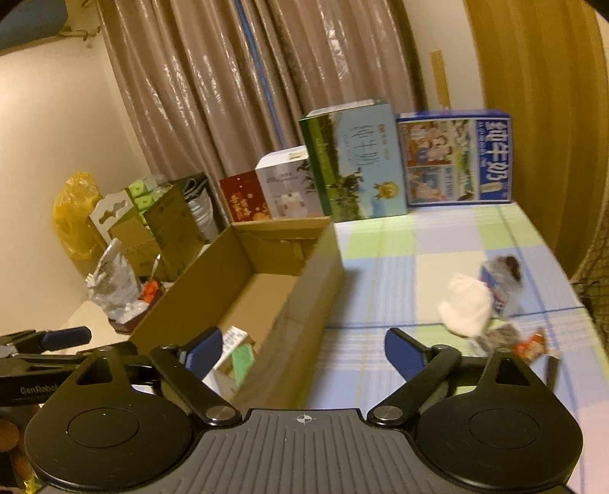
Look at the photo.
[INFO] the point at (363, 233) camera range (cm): 63.1
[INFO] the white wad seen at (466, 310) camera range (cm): 35.5
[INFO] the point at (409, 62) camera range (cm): 108.8
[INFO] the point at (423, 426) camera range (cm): 5.0
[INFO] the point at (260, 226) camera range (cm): 52.3
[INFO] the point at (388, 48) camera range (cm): 107.5
